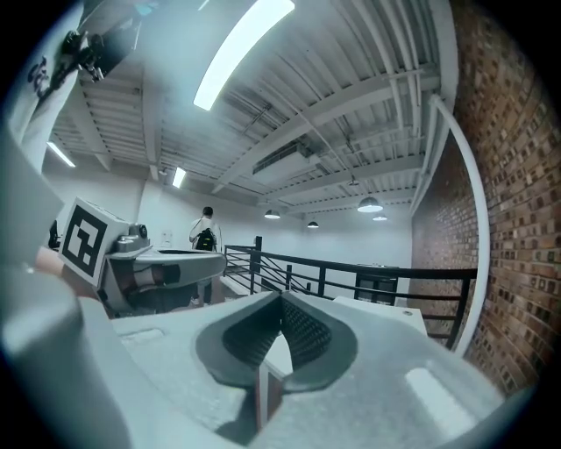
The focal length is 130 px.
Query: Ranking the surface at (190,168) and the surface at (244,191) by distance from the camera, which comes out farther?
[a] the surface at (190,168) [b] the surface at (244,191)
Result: [b] the surface at (244,191)
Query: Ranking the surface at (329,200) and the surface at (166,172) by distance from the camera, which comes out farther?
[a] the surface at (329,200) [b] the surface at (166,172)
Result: [a] the surface at (329,200)
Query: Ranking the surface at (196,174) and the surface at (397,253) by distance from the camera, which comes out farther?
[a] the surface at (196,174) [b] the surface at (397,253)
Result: [b] the surface at (397,253)
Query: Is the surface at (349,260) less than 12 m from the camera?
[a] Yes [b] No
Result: [a] Yes
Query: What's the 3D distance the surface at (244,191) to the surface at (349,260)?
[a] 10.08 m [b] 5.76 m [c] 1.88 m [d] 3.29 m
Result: [b] 5.76 m
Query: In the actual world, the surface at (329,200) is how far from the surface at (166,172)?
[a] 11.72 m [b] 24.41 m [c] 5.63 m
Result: [c] 5.63 m
